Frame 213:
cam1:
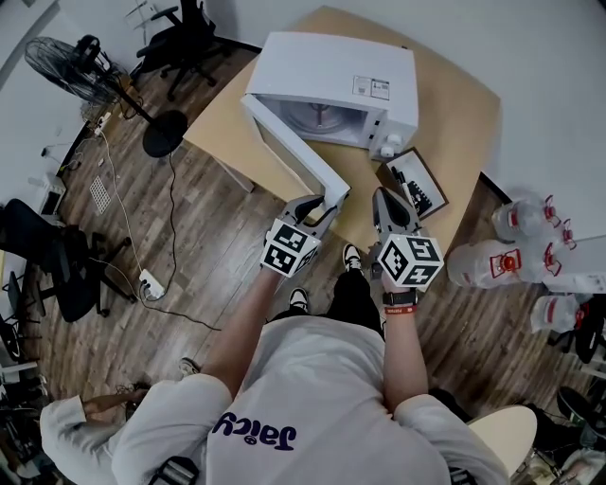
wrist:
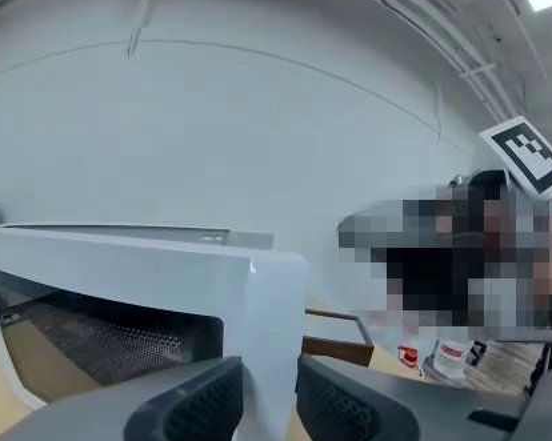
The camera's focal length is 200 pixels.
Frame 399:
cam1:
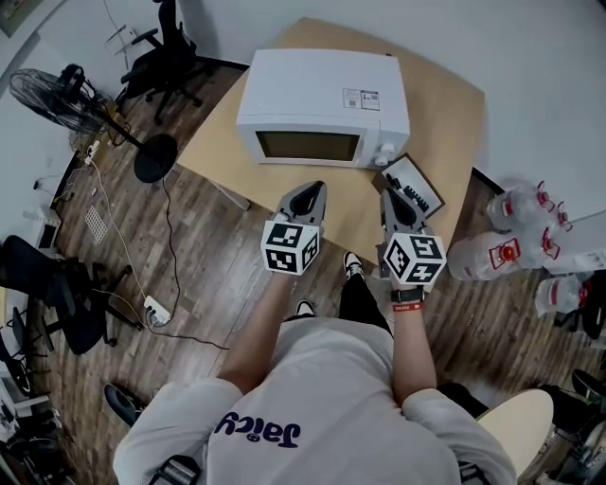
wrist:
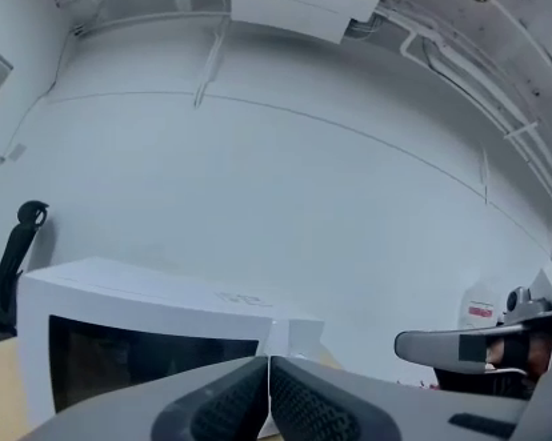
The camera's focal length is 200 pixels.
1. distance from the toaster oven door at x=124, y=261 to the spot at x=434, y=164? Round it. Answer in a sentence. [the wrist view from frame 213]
The Euclidean distance from the toaster oven door at x=124, y=261 to the spot at x=434, y=164 measures 2.5 m.
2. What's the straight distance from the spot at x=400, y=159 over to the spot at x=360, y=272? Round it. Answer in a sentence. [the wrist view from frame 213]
In the real scene, the spot at x=400, y=159 and the spot at x=360, y=272 are separated by 1.1 m, point to point.
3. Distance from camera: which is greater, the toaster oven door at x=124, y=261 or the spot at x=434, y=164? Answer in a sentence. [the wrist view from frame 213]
Between the toaster oven door at x=124, y=261 and the spot at x=434, y=164, the one lying at greater depth is the spot at x=434, y=164.
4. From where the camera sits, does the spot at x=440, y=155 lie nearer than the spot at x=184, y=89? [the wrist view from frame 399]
Nope.
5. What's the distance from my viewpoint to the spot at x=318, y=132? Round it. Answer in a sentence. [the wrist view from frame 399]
The camera sees the spot at x=318, y=132 at a depth of 1.4 m.
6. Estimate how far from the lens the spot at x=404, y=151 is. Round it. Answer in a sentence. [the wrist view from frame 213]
The spot at x=404, y=151 appears at a camera distance of 1.7 m.
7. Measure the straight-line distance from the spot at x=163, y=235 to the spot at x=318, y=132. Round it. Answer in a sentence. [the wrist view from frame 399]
Between the spot at x=163, y=235 and the spot at x=318, y=132, the distance is 1.3 m.
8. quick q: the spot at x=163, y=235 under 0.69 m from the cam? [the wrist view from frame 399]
Nope.
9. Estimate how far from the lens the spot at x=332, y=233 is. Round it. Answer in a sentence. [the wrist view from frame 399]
The distance between the camera and the spot at x=332, y=233 comes out to 1.3 m.
